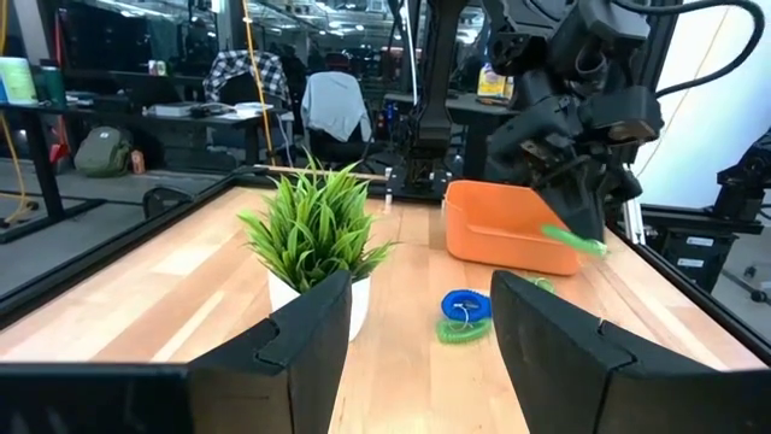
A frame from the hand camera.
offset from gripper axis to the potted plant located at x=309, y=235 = left: 70 millimeters, then down: 54 millimeters
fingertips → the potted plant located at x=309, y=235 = 196 millimeters
